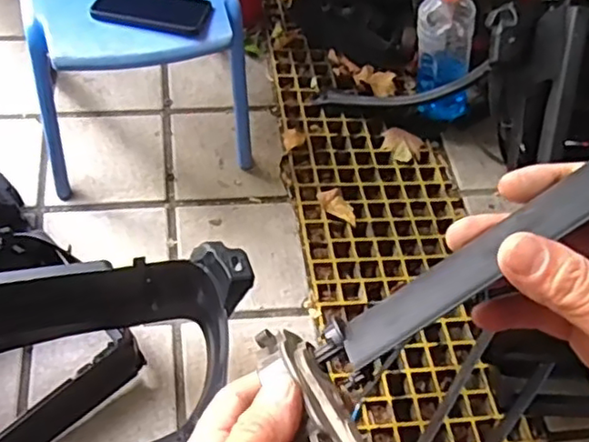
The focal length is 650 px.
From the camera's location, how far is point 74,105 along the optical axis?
1193 millimetres

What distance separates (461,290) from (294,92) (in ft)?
3.35

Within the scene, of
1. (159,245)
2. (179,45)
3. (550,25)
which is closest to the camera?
(550,25)

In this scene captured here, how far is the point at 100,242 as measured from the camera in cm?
103.4

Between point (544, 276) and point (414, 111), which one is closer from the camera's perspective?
point (544, 276)

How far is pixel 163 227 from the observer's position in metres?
1.06

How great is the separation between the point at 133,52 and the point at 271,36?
0.52 meters

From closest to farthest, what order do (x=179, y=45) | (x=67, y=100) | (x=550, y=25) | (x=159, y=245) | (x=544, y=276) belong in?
(x=544, y=276) < (x=550, y=25) < (x=179, y=45) < (x=159, y=245) < (x=67, y=100)

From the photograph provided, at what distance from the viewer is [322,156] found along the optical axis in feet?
3.94

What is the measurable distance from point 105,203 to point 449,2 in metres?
0.67

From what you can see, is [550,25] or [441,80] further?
[441,80]

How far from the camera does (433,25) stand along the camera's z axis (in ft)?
3.75

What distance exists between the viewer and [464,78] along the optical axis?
1.20 meters

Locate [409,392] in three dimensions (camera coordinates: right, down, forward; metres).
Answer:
(0.167, 0.250, 0.964)

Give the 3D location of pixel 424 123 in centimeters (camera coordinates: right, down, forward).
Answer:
(25.4, -19.1, 129.8)

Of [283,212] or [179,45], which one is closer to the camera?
[179,45]

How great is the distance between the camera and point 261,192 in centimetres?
113.6

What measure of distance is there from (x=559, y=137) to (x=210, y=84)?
0.70m

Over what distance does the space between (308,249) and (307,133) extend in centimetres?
25.7

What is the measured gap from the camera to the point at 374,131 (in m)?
1.26

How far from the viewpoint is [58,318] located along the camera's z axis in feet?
2.65

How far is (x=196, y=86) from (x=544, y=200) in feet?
3.38

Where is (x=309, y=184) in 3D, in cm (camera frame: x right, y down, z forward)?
(2.6, -6.5, 115.6)
